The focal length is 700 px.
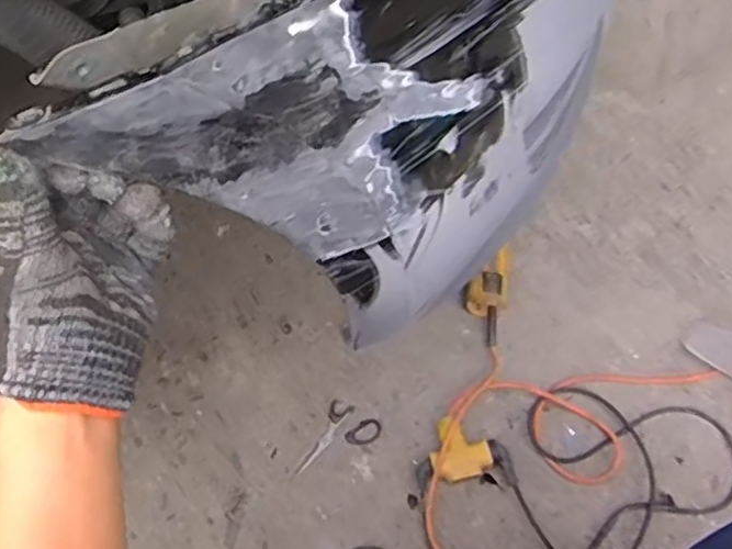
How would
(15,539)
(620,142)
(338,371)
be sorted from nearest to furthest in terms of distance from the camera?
(15,539) → (338,371) → (620,142)

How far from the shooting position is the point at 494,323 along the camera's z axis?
40.69 inches

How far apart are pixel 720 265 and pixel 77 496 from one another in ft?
3.483

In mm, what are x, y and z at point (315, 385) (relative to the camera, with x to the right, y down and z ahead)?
(-73, 160, 995)

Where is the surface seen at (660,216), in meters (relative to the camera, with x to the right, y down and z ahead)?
(0.489, -0.096, 1.190)

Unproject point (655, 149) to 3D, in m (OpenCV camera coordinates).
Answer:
(0.506, -0.218, 1.248)

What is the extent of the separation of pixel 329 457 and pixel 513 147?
1.788ft

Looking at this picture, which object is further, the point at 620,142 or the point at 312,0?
the point at 620,142

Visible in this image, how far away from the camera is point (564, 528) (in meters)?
0.896

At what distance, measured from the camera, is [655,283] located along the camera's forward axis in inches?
43.63

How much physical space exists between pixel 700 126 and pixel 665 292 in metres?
0.361

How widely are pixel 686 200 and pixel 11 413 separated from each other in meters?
1.145

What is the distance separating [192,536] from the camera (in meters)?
0.879

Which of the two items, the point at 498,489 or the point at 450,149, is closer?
the point at 450,149

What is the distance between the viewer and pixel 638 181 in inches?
48.19

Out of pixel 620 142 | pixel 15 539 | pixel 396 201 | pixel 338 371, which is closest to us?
pixel 15 539

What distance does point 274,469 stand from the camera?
0.927 meters

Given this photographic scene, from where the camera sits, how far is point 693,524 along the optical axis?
894mm

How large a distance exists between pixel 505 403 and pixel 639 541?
0.759ft

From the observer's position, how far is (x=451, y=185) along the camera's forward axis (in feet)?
1.634

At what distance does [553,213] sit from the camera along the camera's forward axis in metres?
1.174

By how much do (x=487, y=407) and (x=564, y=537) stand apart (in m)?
0.187

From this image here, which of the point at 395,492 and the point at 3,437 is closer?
the point at 3,437
